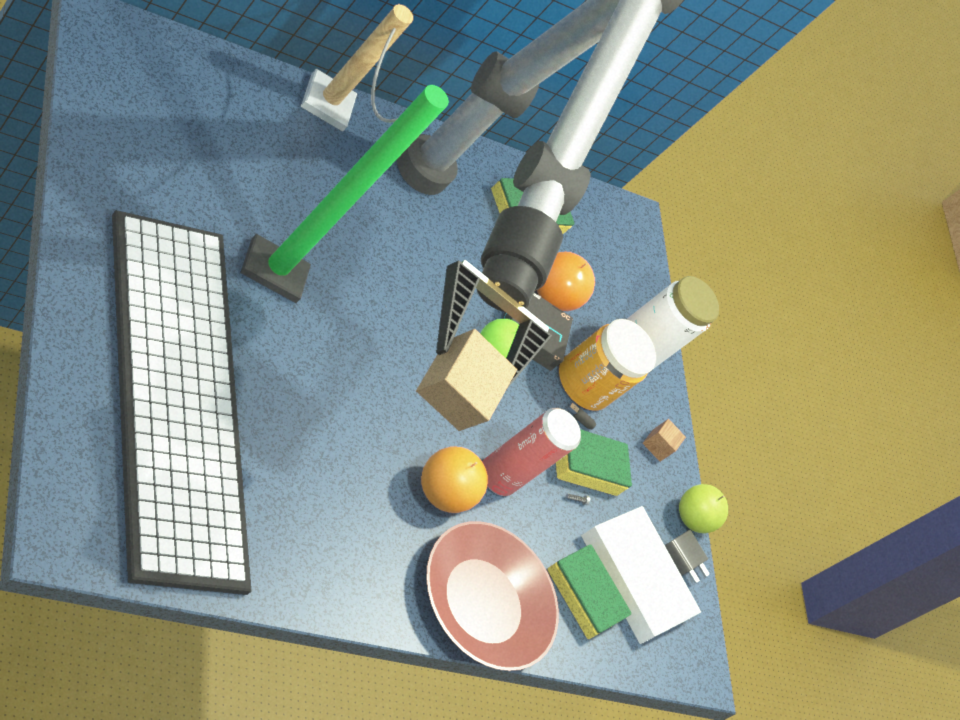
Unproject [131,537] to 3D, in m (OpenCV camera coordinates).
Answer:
(-0.343, 0.175, 1.669)

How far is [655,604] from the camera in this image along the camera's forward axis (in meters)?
2.01

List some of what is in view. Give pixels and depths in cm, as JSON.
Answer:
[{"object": "can", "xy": [531, 451], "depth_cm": 191.8}]

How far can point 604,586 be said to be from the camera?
198.1 cm

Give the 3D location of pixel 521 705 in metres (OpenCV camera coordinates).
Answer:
(0.073, 0.610, 2.995)

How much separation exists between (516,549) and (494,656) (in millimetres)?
141

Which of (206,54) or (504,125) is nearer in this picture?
(206,54)

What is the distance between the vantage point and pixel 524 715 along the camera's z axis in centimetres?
298.8

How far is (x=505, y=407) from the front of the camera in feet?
6.78

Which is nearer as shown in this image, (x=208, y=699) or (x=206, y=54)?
(x=206, y=54)

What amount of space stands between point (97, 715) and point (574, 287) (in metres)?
1.00

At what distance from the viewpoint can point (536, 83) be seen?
199.6 cm

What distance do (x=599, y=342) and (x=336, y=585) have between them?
492mm

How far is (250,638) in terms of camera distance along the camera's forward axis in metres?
2.75

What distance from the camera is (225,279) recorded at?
6.212ft

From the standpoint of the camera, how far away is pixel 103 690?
255.6cm

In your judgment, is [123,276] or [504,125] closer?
[123,276]

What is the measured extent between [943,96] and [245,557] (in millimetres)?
3726
